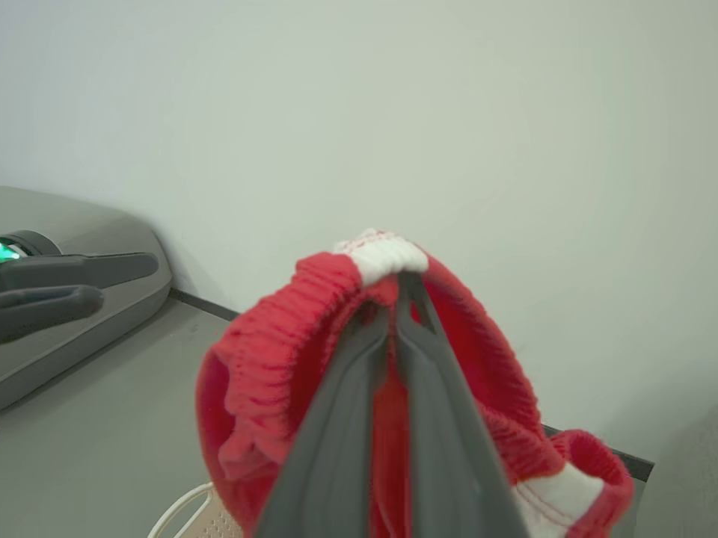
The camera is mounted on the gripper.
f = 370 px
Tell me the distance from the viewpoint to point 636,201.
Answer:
Roughly 13 in.
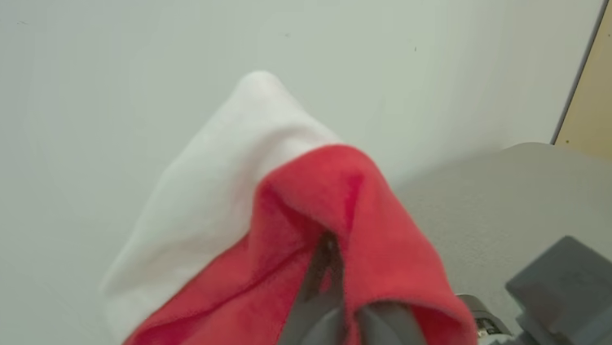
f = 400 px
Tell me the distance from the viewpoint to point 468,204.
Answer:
Roughly 30 in.
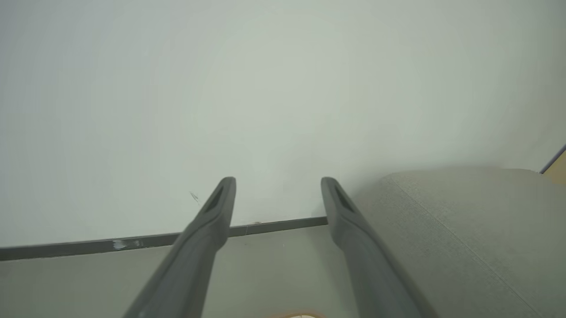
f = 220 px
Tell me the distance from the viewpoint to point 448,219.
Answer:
Roughly 18 in.
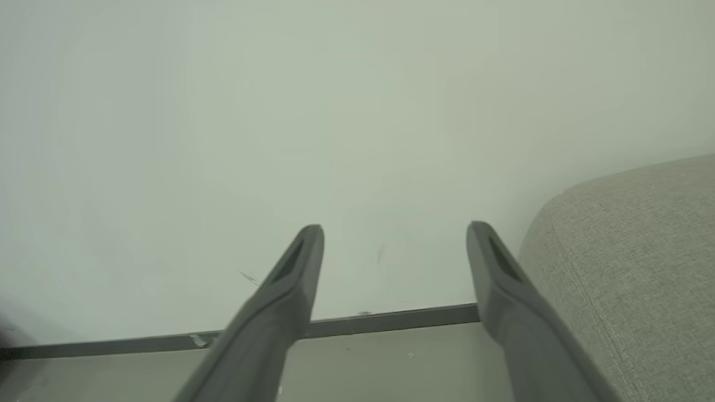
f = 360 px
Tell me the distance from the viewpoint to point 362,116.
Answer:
Roughly 19 in.
